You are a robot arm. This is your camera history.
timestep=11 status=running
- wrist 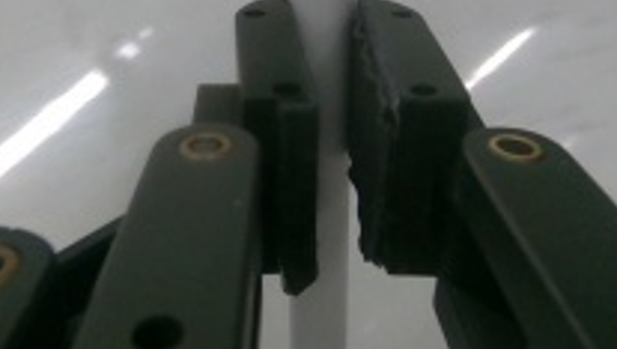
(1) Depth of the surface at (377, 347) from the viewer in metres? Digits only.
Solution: 0.168
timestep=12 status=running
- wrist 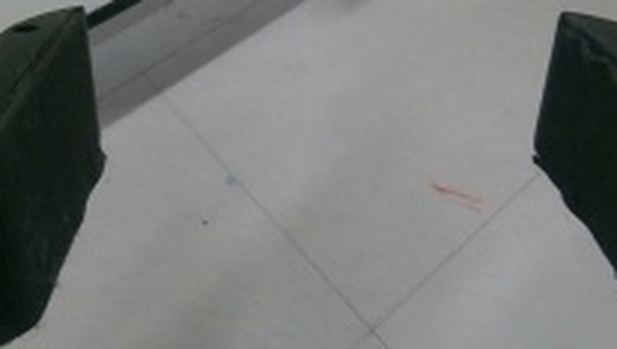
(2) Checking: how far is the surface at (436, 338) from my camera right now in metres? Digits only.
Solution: 0.151
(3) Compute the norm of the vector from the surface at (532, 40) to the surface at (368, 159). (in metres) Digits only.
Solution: 0.066
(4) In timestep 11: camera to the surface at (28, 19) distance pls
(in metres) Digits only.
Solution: 0.146
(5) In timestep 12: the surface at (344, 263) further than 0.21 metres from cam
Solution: No.
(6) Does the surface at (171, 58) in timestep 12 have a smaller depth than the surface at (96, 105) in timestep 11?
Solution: No.
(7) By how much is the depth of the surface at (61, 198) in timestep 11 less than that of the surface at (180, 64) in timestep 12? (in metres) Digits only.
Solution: 0.030
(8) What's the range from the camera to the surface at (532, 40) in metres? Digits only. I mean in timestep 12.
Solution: 0.193
